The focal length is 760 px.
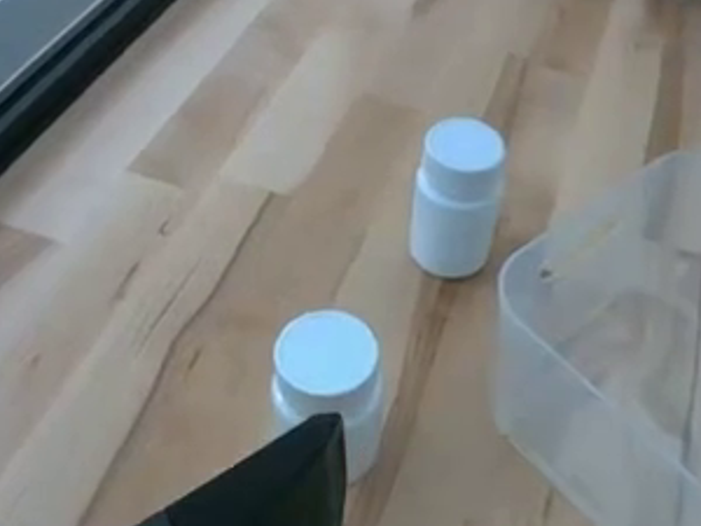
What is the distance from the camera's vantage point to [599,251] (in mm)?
362

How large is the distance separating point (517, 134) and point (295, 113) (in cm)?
13.6

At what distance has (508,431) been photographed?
331mm

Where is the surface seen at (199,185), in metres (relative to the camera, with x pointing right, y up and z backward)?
(-0.079, 0.041, -0.432)

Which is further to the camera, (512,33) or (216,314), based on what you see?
(512,33)

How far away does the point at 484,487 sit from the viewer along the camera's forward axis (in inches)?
12.38

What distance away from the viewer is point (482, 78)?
50.7 centimetres

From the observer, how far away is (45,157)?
1.456ft

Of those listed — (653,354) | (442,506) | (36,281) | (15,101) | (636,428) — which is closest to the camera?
(636,428)

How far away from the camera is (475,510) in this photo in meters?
0.31

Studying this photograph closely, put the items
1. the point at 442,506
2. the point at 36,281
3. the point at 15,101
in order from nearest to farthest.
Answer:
the point at 442,506, the point at 36,281, the point at 15,101

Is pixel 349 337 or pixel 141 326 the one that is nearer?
pixel 349 337

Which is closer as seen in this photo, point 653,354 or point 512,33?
point 653,354

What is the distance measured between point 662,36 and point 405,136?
236 millimetres

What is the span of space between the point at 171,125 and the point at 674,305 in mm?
301

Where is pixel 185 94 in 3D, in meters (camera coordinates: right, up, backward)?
(-0.097, 0.100, -0.485)

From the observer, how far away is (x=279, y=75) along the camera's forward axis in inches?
19.73

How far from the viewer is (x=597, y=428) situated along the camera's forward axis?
11.44 inches

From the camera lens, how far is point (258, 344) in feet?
1.19

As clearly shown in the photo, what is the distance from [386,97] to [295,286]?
0.539 ft

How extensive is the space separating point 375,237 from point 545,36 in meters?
0.24

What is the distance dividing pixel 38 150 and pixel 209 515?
411 mm

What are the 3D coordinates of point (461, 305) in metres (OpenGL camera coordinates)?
(0.057, -0.021, -0.379)
